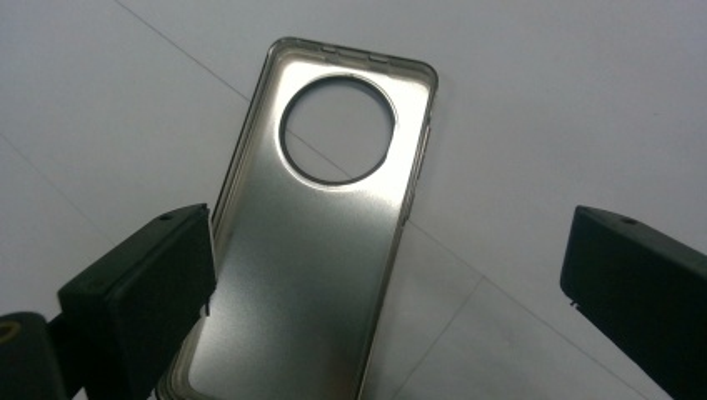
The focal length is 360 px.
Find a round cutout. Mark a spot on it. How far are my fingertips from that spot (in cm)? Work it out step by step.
Where the fingertips would meet: at (381, 220), depth ≈ 11.2 cm
Round cutout: at (337, 120), depth ≈ 16.9 cm
Forward = object depth − fingertip depth = 16.9 − 11.2 = 5.7 cm
Right of the fingertips ≈ -1.6 cm
Down from the fingertips ≈ -4.3 cm
Total distance = √(forward² + right² + down²) = √(5.7² + (-1.6)² + (-4.3)²) = 7.3 cm
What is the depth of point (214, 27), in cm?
18.6
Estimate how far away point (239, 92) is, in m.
0.18
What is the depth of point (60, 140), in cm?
18.0
